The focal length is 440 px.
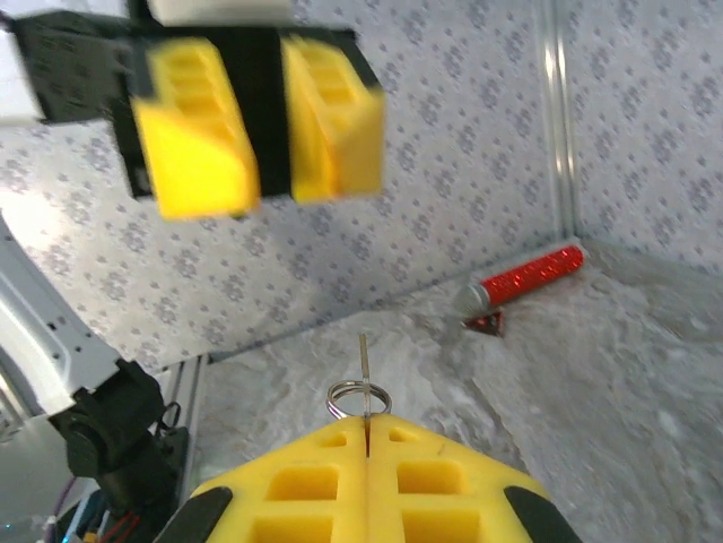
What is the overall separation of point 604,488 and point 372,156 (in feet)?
1.18

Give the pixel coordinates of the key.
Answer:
(364, 367)

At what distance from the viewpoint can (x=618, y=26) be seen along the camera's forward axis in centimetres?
65.0

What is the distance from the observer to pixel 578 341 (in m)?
0.54

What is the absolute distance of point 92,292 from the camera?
0.70 metres

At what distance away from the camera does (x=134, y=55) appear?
132mm

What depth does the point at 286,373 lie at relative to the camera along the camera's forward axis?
64.1 cm

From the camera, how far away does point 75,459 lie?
0.41m

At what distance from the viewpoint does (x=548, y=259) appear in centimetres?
68.3

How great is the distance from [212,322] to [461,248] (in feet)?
1.56

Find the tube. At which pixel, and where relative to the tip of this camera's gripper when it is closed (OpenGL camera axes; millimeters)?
[525,277], offset (243, 27, -567)

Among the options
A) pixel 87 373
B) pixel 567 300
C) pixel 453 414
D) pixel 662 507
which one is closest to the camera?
pixel 662 507

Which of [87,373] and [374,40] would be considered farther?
[374,40]

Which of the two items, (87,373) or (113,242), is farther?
(113,242)

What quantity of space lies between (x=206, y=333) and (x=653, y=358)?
65.3 cm

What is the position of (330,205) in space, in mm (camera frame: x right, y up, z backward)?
(-56, 114, -756)

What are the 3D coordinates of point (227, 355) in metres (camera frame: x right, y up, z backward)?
(-0.235, -0.145, -0.764)

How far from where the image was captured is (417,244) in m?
0.82

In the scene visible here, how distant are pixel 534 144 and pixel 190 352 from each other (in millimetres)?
731
